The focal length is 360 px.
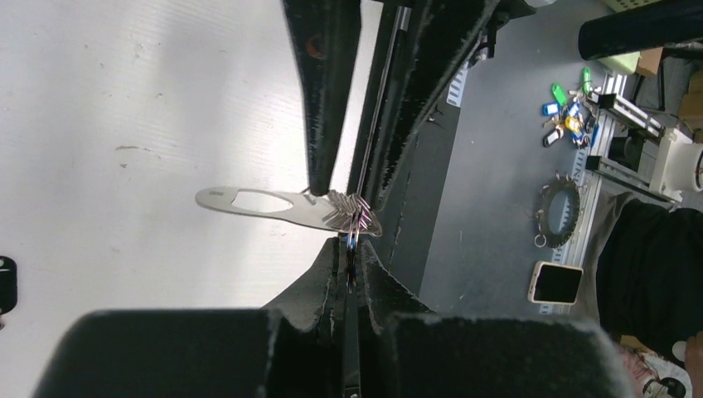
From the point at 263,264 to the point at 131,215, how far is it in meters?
0.139

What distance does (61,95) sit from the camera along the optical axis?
29.4cm

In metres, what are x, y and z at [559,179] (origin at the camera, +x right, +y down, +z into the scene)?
(0.383, -0.043, 0.674)

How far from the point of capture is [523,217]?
63.8 centimetres

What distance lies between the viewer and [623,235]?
971mm

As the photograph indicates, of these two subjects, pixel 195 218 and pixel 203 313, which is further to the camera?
pixel 195 218

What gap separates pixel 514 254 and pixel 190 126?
1.826ft

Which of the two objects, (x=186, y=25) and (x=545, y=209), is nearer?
(x=186, y=25)

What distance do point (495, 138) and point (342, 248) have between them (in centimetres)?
51.4

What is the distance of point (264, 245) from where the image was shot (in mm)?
400

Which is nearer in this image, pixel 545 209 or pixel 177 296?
pixel 177 296

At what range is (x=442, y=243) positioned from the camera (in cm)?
54.2

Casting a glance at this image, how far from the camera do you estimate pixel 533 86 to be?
604mm

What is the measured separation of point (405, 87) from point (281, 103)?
31.2cm

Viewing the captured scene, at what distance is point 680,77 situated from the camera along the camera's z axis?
290.1 cm

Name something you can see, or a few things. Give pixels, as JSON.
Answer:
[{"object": "keyring", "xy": [303, 215]}]

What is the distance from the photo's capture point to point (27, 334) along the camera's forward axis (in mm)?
303

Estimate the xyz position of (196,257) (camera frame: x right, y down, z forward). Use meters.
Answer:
(-0.163, 0.056, 0.365)
